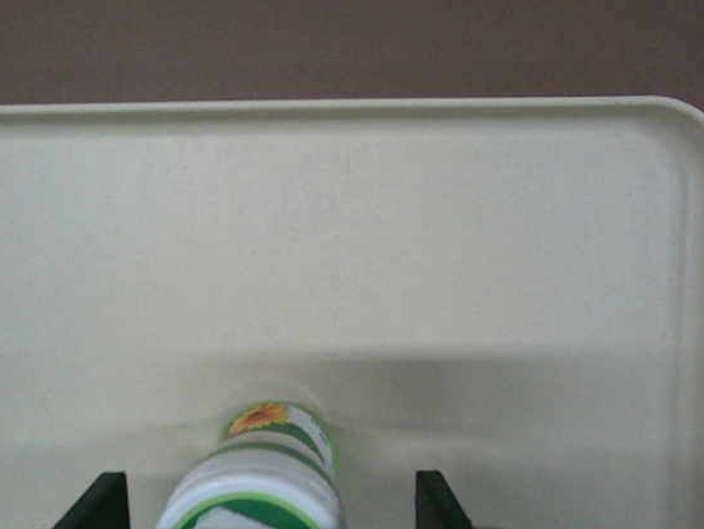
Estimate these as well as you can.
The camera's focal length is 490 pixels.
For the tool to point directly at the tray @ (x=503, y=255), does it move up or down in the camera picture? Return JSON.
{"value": "up"}
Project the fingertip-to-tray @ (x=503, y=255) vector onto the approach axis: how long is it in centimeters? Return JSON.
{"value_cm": 5.8}
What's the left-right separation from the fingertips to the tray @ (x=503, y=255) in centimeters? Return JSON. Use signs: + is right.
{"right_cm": 9.2}
